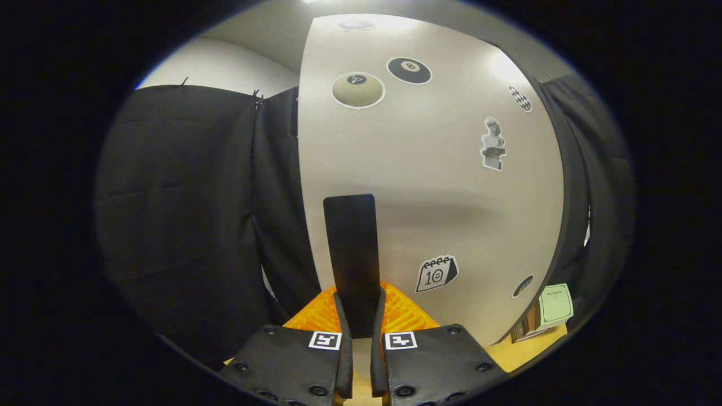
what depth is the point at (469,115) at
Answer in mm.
145 millimeters
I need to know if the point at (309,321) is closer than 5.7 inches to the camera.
yes
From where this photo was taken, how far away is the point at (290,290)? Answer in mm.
743 millimeters
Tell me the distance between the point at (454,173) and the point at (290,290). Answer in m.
0.895 meters
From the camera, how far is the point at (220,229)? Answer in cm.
62.5 centimeters
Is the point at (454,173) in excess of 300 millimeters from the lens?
no
